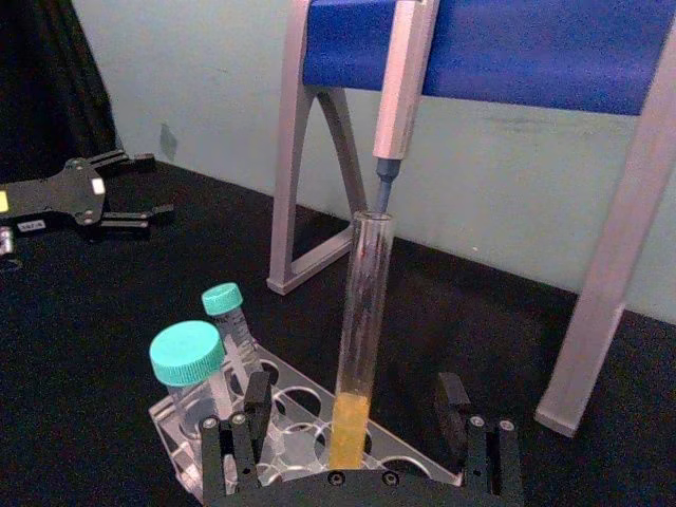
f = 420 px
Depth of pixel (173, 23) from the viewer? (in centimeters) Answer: ~63.7cm
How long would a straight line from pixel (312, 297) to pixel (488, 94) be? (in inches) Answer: ~9.9in
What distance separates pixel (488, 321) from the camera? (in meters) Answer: ~0.384m
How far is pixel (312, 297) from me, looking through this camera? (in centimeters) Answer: ~43.1cm
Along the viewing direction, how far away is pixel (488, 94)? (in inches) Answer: ~10.6in
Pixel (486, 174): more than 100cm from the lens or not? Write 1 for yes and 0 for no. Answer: 0
